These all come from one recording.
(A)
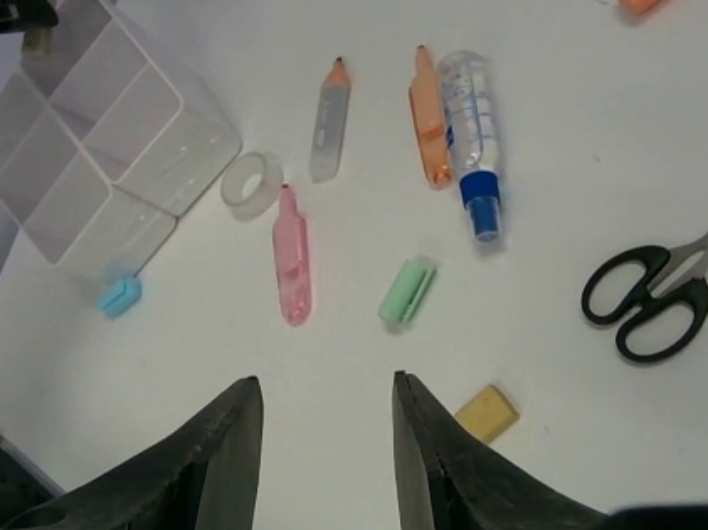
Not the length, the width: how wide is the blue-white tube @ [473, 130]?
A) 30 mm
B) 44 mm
A) 30 mm
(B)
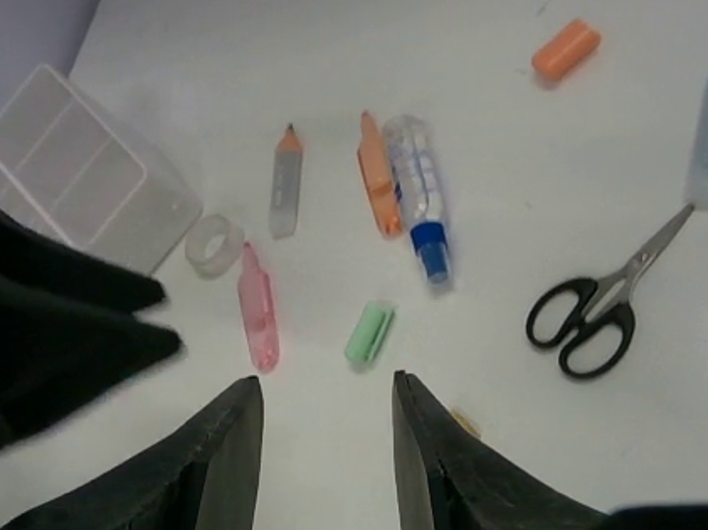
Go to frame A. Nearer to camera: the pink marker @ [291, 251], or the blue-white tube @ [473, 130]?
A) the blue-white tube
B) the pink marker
A) the blue-white tube
